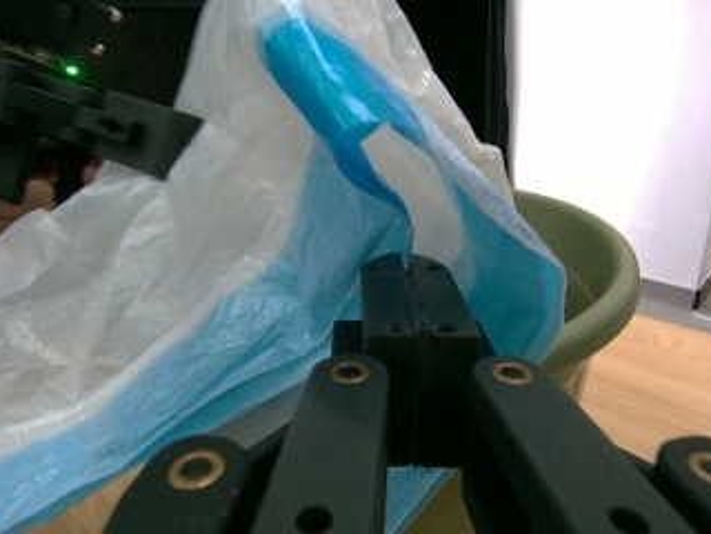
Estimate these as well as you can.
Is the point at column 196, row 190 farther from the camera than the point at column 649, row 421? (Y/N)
N

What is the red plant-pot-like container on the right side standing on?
The container is green, not red, and it appears to stand on a wood-look floor.

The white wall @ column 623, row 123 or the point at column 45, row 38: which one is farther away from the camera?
white wall @ column 623, row 123

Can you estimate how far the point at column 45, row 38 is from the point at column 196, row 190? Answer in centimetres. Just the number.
11.4

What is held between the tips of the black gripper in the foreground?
A piece of the thin plastic sheet or bag is held between the gripper's tips.

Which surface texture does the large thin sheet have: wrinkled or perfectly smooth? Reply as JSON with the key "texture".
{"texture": "wrinkled"}

